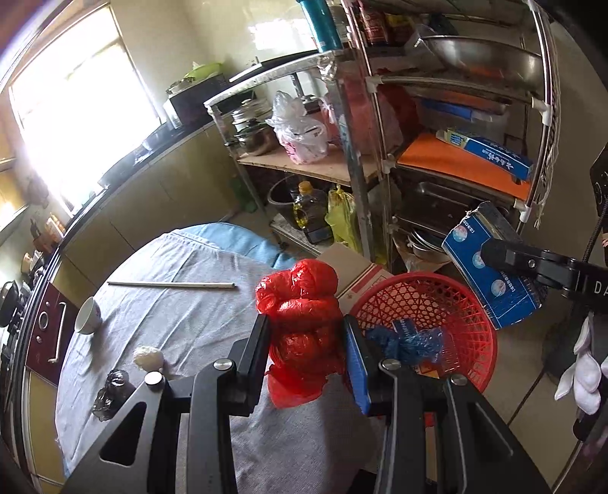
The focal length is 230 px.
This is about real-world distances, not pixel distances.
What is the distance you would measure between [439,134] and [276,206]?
2.270 feet

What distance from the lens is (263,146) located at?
0.812 metres

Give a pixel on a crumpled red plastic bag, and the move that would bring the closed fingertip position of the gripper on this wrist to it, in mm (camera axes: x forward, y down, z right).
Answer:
[301, 304], offset (-13, -13, -1)

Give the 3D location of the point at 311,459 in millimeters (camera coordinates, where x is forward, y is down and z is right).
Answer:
(181, 210, 9)

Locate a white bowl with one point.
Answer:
(87, 316)

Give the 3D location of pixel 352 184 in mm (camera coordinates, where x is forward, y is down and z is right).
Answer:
(509, -176, 113)

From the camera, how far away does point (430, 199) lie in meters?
0.583

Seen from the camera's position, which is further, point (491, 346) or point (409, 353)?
point (409, 353)

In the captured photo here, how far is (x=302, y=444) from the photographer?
0.639ft

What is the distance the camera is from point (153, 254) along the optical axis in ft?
1.842

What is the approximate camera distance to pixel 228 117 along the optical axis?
4.185 feet

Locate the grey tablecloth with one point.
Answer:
(182,311)

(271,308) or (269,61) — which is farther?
(269,61)

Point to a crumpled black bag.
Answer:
(111, 392)

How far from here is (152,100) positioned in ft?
4.175

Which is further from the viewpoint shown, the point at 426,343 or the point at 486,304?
the point at 426,343

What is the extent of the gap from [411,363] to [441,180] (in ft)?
1.813

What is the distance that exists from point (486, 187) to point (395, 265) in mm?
430

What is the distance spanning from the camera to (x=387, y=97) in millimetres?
495

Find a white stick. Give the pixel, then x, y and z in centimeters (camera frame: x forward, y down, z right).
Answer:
(171, 284), at (43.7, 5.0, -27.8)

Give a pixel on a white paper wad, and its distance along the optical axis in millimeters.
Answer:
(148, 356), 293 millimeters

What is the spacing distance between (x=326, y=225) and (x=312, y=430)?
769 mm

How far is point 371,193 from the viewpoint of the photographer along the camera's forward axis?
0.576 meters
